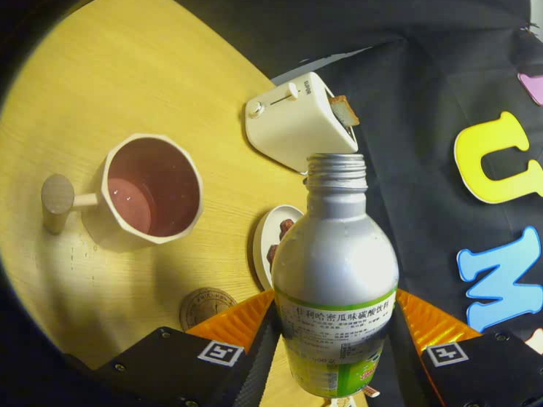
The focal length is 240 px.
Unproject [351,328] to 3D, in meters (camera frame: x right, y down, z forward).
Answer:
(0.031, 0.065, 0.089)

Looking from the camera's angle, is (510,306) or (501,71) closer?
(510,306)

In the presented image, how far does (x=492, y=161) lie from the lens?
1.450 feet

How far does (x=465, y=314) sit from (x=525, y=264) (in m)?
0.24

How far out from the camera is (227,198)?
1.107 ft

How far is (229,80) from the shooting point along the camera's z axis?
46.6cm

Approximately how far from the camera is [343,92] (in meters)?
0.75

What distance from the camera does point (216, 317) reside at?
11.1cm

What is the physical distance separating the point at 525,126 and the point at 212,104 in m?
0.87

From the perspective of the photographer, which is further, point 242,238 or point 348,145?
point 348,145

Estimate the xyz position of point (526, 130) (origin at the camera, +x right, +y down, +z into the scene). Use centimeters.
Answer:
(74.6, -26.5, 37.2)

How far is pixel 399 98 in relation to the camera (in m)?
0.63

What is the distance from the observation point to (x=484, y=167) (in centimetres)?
45.5

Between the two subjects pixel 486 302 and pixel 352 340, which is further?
pixel 486 302

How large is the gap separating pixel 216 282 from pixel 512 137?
835mm

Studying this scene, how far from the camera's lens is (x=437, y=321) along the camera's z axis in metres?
0.08

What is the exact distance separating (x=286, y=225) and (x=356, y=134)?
1.566ft
